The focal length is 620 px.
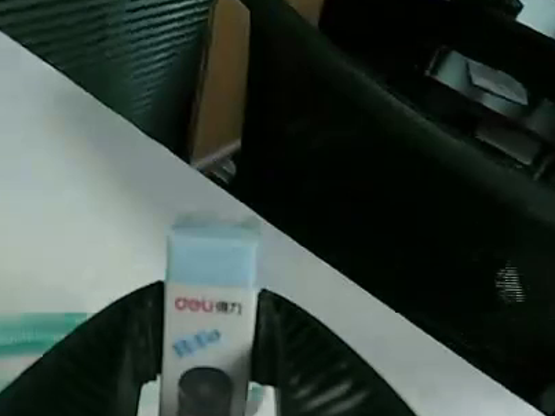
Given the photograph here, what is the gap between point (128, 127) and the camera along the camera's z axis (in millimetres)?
669

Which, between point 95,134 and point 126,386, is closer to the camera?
point 126,386

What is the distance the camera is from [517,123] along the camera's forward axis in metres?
1.26

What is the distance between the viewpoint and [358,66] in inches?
20.95

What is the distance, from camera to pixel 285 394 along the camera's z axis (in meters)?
0.10

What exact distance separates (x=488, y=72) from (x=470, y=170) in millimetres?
817

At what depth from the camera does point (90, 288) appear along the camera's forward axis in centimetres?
50.0

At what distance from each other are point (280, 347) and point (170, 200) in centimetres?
50.3

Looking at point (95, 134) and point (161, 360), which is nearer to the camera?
point (161, 360)

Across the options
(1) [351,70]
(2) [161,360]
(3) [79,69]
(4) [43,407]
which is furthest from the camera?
(3) [79,69]

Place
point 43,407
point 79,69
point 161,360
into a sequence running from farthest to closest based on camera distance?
point 79,69 → point 161,360 → point 43,407

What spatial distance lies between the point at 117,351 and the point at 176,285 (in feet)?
0.07

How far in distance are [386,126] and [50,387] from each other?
1.524 feet

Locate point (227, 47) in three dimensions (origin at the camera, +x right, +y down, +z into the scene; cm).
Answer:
(-10.5, -34.1, 131.3)

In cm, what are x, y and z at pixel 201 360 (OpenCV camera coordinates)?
(-1.5, 3.1, 12.5)

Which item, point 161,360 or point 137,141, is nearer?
point 161,360

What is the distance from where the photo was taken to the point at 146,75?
4.099 ft

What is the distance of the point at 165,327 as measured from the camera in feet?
0.41

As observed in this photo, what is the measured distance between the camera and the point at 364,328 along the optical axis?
566mm

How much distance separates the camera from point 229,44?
131.0 centimetres

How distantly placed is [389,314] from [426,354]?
4.8 cm

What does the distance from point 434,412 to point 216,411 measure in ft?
1.44

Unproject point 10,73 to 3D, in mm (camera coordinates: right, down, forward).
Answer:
(-295, -148, 668)
